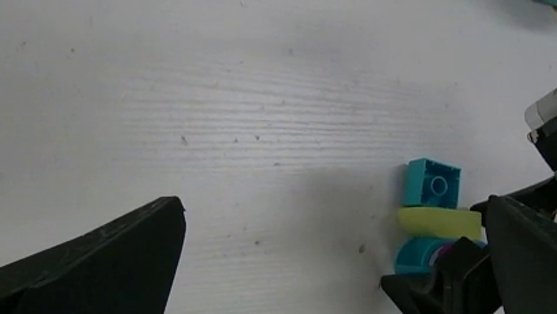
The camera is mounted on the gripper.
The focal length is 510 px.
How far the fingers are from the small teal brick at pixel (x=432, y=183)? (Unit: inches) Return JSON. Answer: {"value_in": 7.9}
